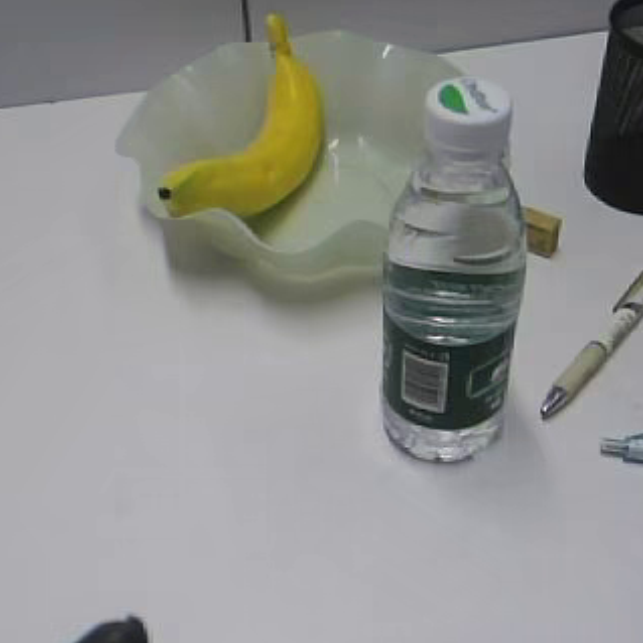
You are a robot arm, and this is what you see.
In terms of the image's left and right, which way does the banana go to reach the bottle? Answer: Right
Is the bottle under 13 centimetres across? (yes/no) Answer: Yes
